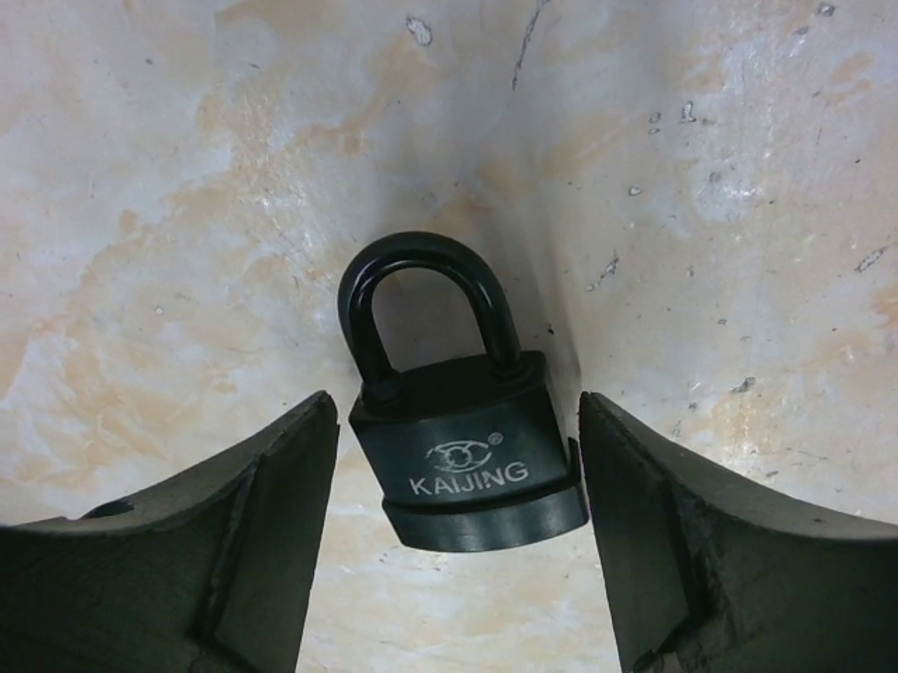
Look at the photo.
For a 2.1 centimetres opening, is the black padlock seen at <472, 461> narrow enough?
nope
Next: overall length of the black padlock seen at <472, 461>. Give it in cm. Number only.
8.1
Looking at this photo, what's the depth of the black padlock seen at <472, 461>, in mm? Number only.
130
